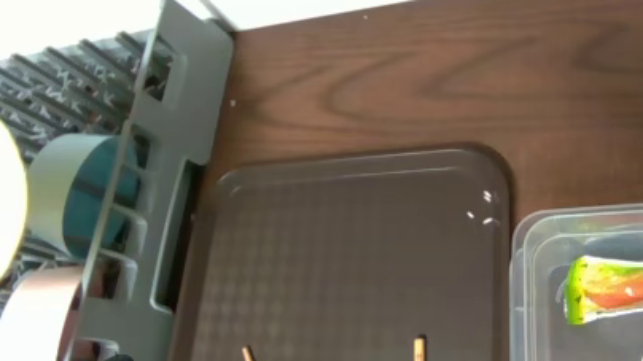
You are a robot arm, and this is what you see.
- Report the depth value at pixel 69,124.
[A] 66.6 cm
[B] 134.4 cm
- A
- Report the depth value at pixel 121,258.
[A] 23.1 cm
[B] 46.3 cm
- B
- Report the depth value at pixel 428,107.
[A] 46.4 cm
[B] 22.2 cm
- A
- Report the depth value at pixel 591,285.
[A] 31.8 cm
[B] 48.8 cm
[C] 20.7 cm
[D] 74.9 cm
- A
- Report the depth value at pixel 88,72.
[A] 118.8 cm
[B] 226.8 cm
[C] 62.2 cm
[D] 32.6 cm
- C
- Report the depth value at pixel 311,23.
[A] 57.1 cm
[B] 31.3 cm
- A
